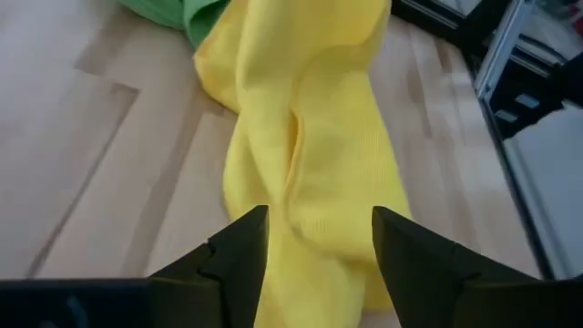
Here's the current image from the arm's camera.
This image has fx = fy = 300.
From the hand's current position, the yellow cloth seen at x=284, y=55 is to the left.
The along-axis distance from the fingertips to the yellow cloth works out to ten centimetres.
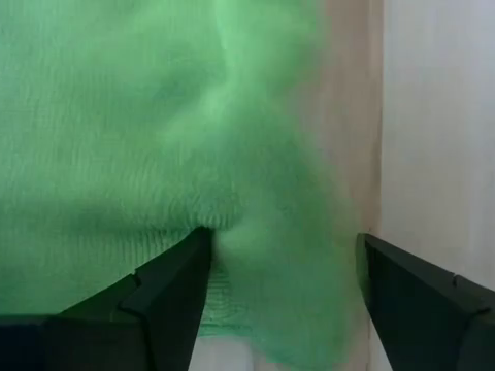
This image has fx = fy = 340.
From the hand's current position, the towel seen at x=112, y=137 is to the left.
